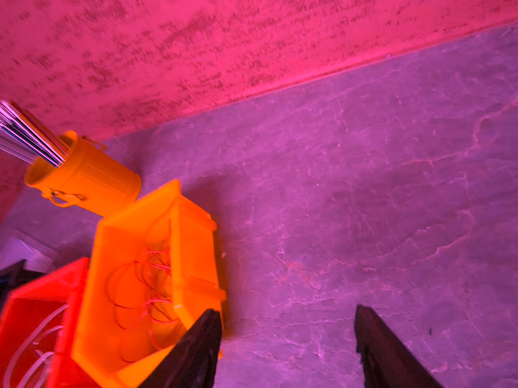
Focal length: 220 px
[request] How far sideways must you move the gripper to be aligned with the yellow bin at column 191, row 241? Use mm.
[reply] 105 to the left
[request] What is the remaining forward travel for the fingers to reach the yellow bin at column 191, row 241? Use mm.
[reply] 137
